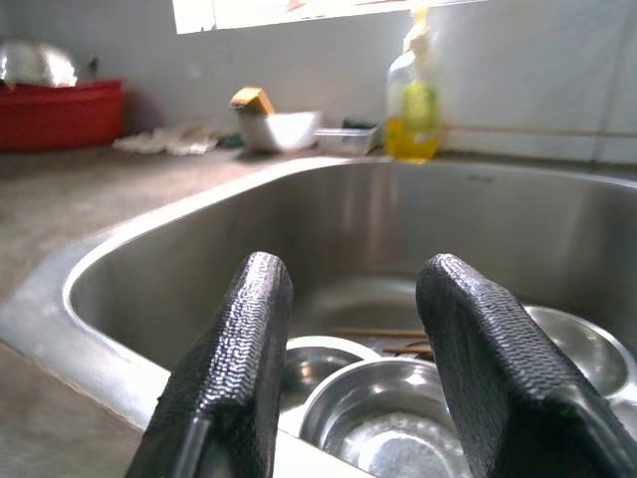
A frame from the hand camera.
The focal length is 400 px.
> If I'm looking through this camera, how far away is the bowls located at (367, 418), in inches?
Roughly 12.7 inches from the viewpoint.
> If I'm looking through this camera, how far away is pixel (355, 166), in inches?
Roughly 21.5 inches from the viewpoint.
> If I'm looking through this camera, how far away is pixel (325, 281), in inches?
Roughly 22.3 inches from the viewpoint.
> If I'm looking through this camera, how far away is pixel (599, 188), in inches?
Roughly 17.1 inches from the viewpoint.
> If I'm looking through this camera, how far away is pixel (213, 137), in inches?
Roughly 28.7 inches from the viewpoint.
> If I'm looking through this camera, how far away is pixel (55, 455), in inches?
Roughly 5.0 inches from the viewpoint.
